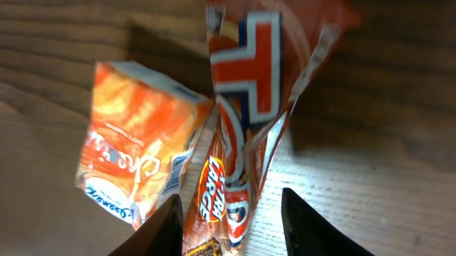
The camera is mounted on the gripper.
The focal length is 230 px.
forward gap from the fingertips along the tool axis to the orange snack packet at pixel (149,114): 0.6in.
the orange snack packet at pixel (149,114) left-right offset from the gripper axis: Left 1.2in.
Image vertical correction to aim the jaws at the glossy red snack packet at pixel (273,36): Up.
the glossy red snack packet at pixel (273,36) depth value: 2.5in.
side offset from the gripper to the glossy red snack packet at pixel (273,36): Right 0.5in.
